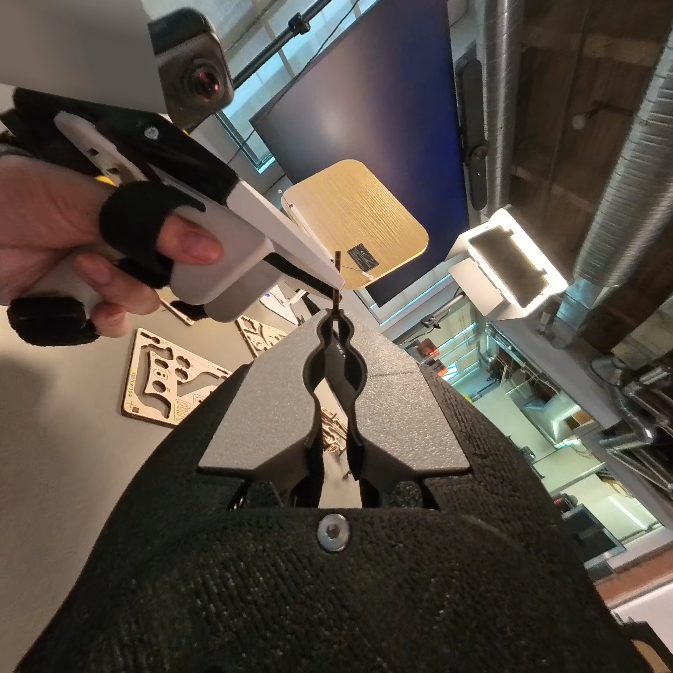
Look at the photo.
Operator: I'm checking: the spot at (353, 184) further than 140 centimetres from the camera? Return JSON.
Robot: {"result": false}
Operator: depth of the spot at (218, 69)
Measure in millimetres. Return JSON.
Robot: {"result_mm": 171}
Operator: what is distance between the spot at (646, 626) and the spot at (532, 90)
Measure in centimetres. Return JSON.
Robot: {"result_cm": 414.8}
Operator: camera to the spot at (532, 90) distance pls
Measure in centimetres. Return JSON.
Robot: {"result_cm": 272.6}
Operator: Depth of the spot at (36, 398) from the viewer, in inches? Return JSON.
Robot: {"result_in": 6.2}
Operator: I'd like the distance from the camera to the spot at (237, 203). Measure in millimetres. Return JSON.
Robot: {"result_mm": 124}
